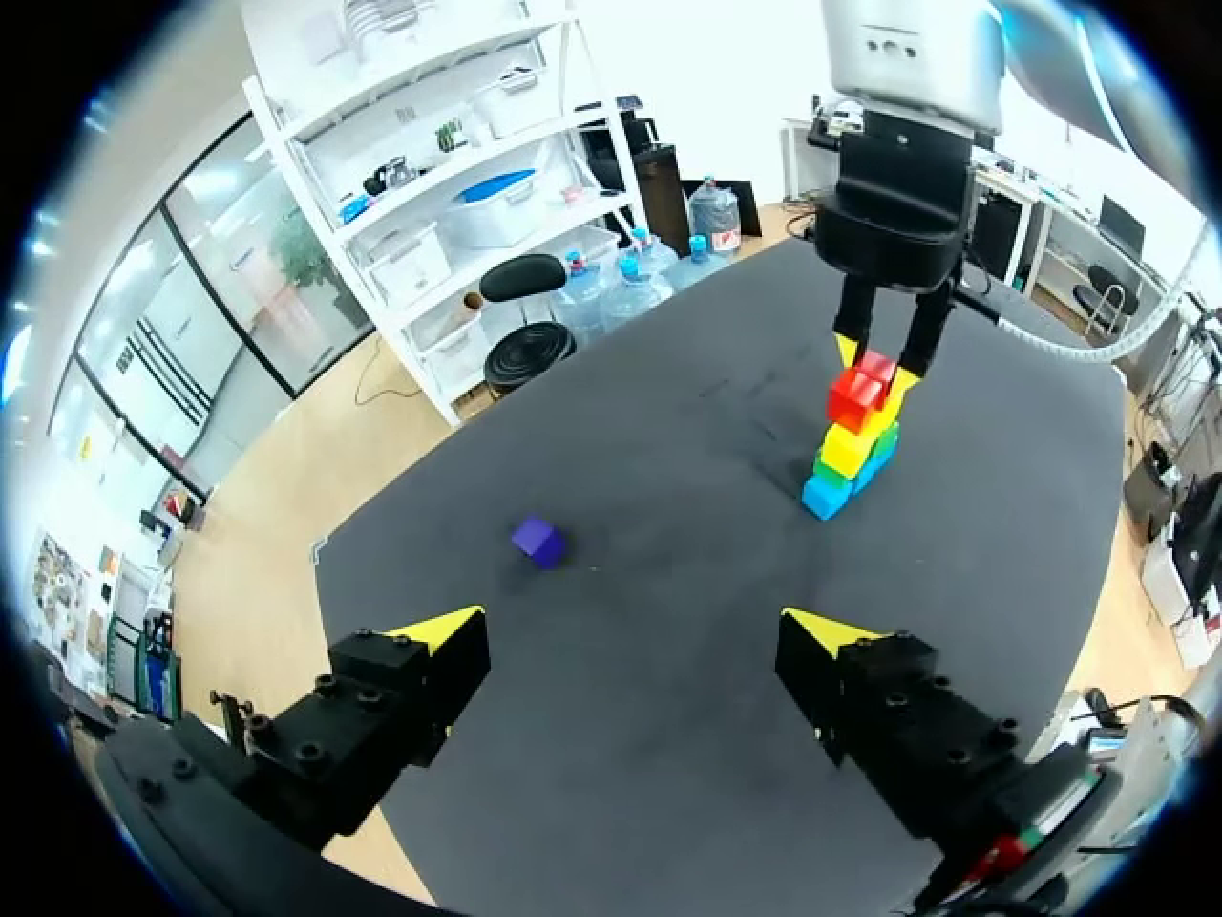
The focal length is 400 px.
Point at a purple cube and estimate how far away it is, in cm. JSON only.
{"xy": [541, 539], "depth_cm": 33.2}
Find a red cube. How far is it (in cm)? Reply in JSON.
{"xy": [854, 396], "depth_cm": 23.9}
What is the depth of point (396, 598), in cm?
35.5
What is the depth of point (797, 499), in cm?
33.2
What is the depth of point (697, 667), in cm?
27.2
